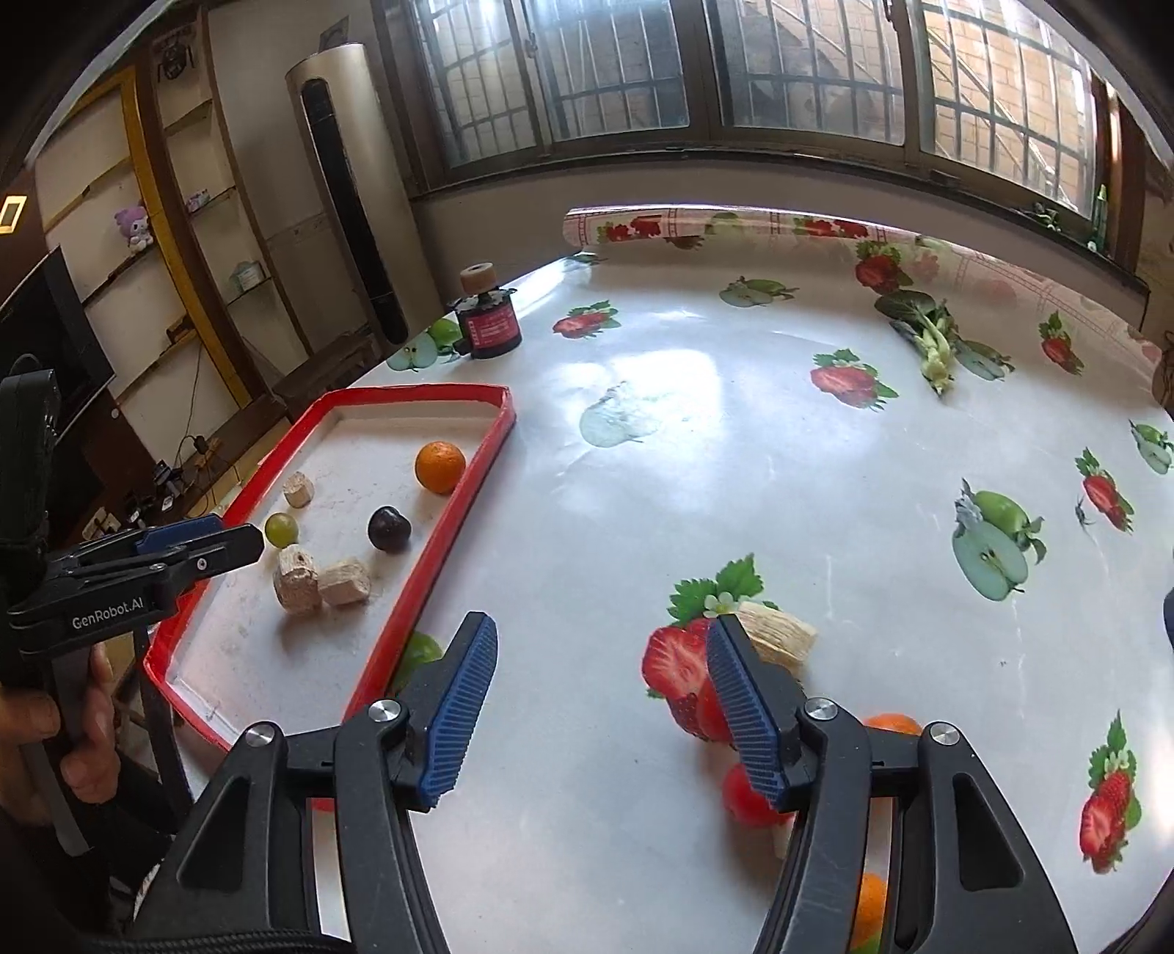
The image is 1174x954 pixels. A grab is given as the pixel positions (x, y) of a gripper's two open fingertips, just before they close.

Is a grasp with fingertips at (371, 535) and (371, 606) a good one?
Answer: No

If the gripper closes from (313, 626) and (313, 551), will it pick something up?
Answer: Yes

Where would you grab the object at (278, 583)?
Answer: [[316, 558], [316, 616]]

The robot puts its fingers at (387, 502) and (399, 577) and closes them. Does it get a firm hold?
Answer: Yes

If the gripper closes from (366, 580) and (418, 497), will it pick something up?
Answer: No

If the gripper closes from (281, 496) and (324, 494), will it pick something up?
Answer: Yes

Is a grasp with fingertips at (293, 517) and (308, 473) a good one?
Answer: Yes

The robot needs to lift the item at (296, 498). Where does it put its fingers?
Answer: [[281, 512], [323, 476]]

